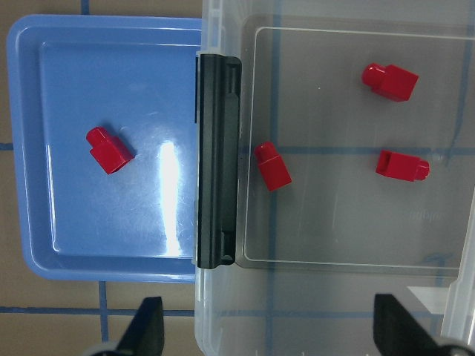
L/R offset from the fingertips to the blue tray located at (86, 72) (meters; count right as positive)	-0.209
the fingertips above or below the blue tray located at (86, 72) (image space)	below
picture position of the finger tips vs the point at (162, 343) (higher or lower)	higher
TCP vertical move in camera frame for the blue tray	up
